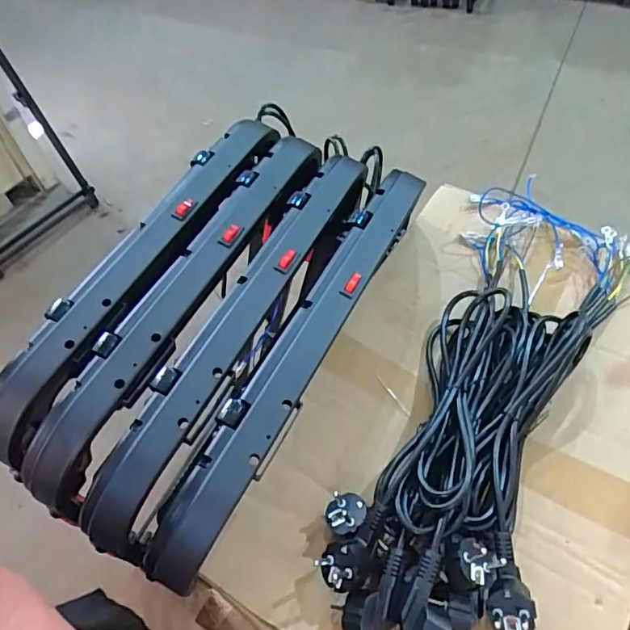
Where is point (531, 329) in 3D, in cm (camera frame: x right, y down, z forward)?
(22.7, 1.6, 54.4)

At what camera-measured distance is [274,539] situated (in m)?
0.457

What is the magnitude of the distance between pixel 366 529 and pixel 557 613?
165 mm

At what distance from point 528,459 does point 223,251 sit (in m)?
0.356

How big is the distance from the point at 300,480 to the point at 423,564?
0.142m

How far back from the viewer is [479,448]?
467 millimetres

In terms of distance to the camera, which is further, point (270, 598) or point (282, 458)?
point (282, 458)

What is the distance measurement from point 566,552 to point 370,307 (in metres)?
0.300

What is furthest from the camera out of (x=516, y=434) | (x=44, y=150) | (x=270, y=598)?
(x=44, y=150)

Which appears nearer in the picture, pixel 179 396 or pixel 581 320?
pixel 179 396

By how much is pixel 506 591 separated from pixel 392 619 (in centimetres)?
9.2

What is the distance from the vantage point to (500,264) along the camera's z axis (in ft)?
1.970

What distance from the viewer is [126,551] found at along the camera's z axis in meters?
0.423

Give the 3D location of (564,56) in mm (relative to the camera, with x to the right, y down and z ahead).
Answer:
(984, -1019, 2051)

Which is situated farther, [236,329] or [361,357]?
[361,357]

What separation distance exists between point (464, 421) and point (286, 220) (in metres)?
0.265

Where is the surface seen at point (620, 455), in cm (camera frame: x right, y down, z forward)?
(28.2, 13.0, 47.9)

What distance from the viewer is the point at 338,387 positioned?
54.5 centimetres

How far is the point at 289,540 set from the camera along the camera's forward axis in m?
0.458

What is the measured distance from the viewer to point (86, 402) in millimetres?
433

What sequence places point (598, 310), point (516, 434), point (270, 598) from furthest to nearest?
point (598, 310), point (516, 434), point (270, 598)

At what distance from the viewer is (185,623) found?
119.9 centimetres

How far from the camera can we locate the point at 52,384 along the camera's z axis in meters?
0.556
